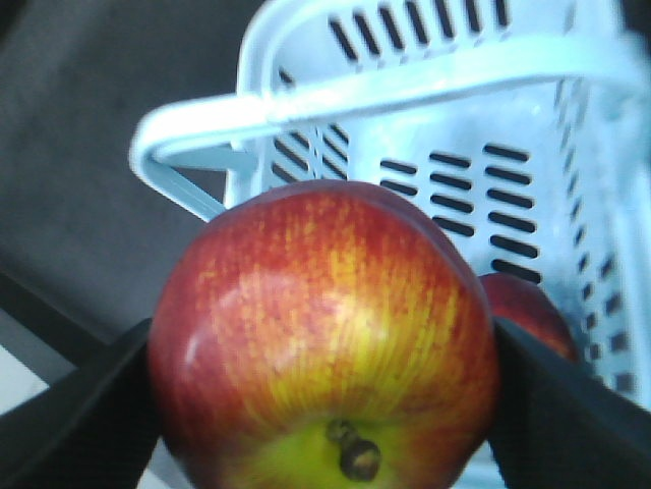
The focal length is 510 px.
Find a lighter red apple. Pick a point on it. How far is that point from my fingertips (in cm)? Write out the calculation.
Where the fingertips would meet: pixel (323, 356), depth ≈ 12.0 cm
Lighter red apple: pixel (321, 308), depth ≈ 8.5 cm
Ahead = object depth − fingertip depth = 8.5 − 12.0 = -3.5 cm
Right of the fingertips ≈ 0.0 cm
Down from the fingertips ≈ -1.7 cm
Straight-line distance = √(ahead² + right² + down²) = √((-3.5)² + 0.0² + (-1.7)²) = 3.9 cm
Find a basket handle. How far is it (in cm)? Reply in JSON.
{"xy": [184, 134], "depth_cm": 18.1}
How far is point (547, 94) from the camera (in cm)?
36.7
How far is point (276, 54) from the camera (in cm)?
31.0
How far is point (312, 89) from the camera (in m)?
0.17
